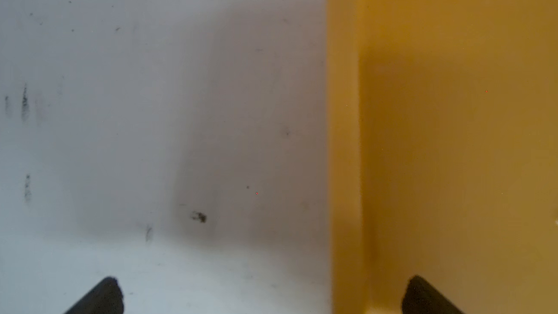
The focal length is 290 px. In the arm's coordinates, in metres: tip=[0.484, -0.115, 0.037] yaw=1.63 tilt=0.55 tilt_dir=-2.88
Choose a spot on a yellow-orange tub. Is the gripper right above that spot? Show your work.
Yellow-orange tub: pixel (495, 98)
Where the gripper would land: (264, 263)
Offset right in the picture ≈ 0.087 m
Offset up in the picture ≈ 0.061 m
Picture right, in the arm's axes = (cos(yaw), sin(yaw)) = (cos(1.63), sin(1.63)) = (-0.059, 0.998)
Picture up, in the arm's axes = (-sin(yaw), cos(yaw)) = (-0.998, -0.059)
Move = offset right × picture right + offset up × picture up = 0.087 × (-0.059, 0.998) + 0.061 × (-0.998, -0.059) = (-0.066, 0.083) m
Goal = tip + move = (0.484, -0.115) + (-0.066, 0.083) = (0.418, -0.032) m
Distance to move = √((-0.066)² + 0.083²) = 0.106 m
Lined up (within 0.02 m)? 0.106 ≥ 0.02, so no
